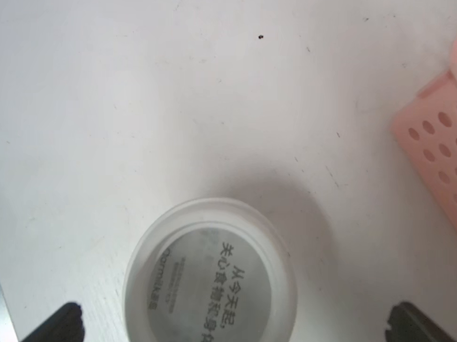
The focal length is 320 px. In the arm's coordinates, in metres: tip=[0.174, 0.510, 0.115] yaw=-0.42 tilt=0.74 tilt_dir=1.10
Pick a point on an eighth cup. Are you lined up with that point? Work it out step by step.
Eighth cup: at (210, 298)
Where the gripper would land if lowered straight down: (231, 301)
Offset right in the image: about -0.008 m
Offset up in the image: about 0.001 m
Image right, in the arm's axes = (cos(yaw), sin(yaw)) = (cos(-0.42), sin(-0.42)) = (0.913, -0.408)
Image up, in the arm's axes = (-sin(yaw), cos(yaw)) = (0.408, 0.913)
Move = offset right * image right + offset up * image up = -0.008 * (0.913, -0.408) + 0.001 * (0.408, 0.913) = (-0.007, 0.004) m
Goal = tip + move = (0.174, 0.510) + (-0.007, 0.004) = (0.167, 0.514) m
Distance to move = sqrt((-0.007)^2 + 0.004^2) = 0.008 m
Lined up (within 0.02 m)? 0.008 < 0.02, so yes
